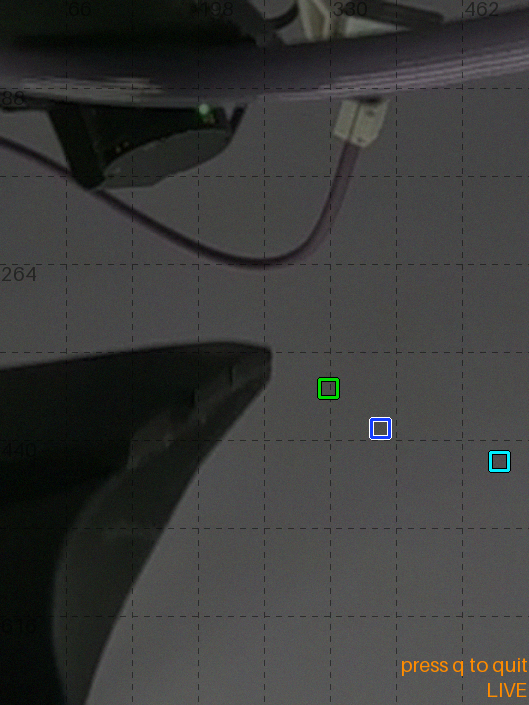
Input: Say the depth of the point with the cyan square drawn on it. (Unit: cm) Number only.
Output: 77.0
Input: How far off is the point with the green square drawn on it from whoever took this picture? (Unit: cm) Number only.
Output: 78.7
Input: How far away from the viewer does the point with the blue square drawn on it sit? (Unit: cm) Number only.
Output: 78.4
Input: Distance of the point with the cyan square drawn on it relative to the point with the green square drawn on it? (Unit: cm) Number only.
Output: 15.4
